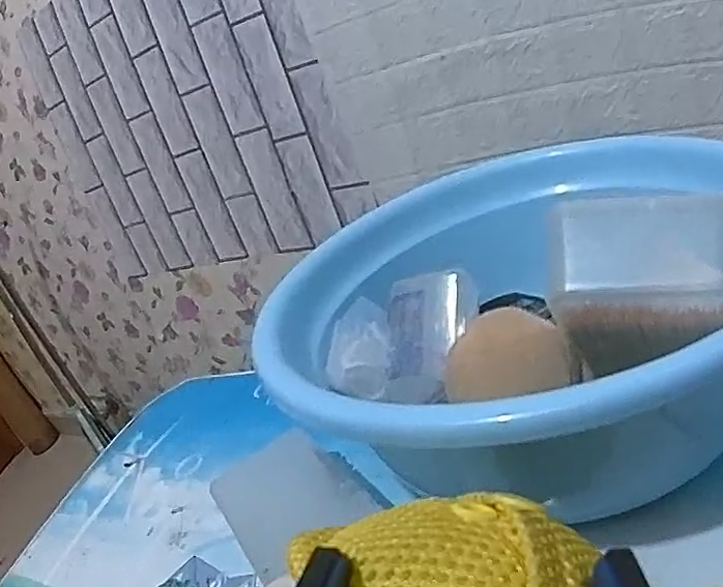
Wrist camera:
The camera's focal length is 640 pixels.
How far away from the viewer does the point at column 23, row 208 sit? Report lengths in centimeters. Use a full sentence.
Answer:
From the viewpoint of this photo, the point at column 23, row 208 is 136.6 cm away.
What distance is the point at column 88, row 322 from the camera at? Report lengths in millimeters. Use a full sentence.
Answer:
The camera is separated from the point at column 88, row 322 by 1498 mm.
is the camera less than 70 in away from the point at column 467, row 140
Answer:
yes
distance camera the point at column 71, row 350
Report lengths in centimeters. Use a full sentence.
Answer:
The distance between the lens and the point at column 71, row 350 is 163.0 cm.
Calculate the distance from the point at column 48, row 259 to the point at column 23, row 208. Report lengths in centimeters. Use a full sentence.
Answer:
A straight line from the point at column 48, row 259 to the point at column 23, row 208 would be 14.3 cm long.
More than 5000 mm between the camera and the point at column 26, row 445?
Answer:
no
